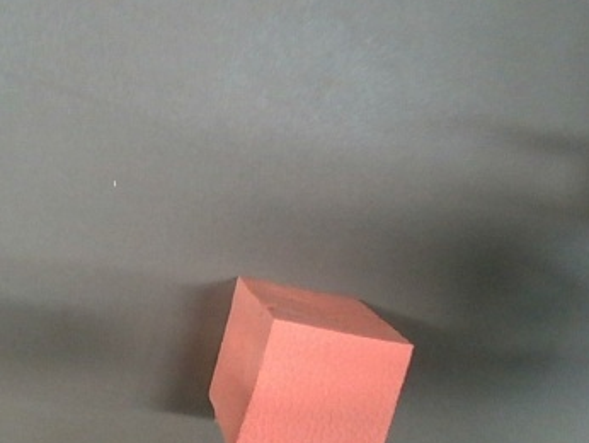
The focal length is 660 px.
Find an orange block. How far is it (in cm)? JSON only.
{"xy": [308, 375], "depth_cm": 24.3}
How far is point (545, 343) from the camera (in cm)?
32.9
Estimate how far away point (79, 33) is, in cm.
25.9
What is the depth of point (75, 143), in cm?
26.8
